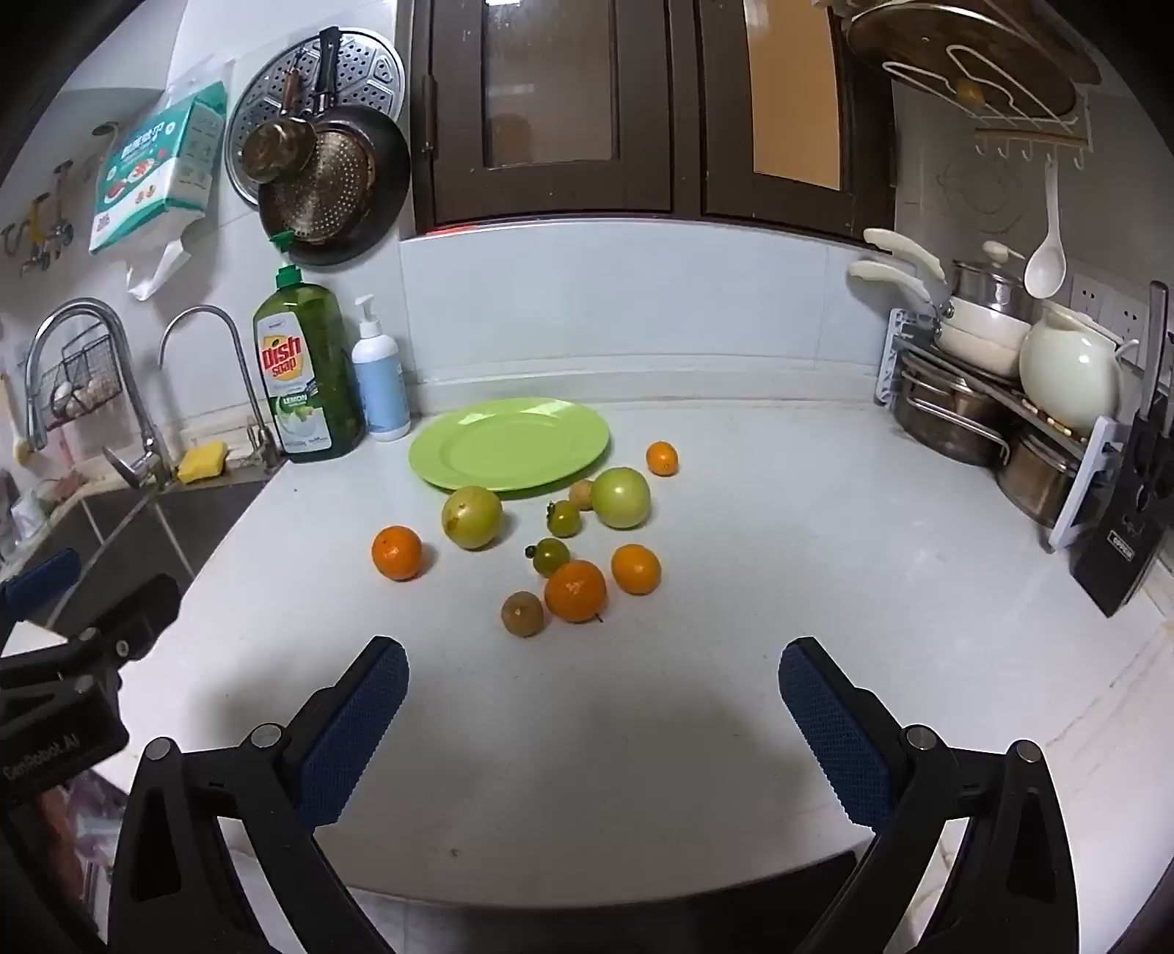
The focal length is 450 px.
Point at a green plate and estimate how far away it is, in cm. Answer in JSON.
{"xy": [515, 442], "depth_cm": 50.3}
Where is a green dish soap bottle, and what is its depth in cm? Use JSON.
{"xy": [299, 336], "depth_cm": 40.9}
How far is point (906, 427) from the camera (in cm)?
54.2
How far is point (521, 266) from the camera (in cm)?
51.2
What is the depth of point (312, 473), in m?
0.476
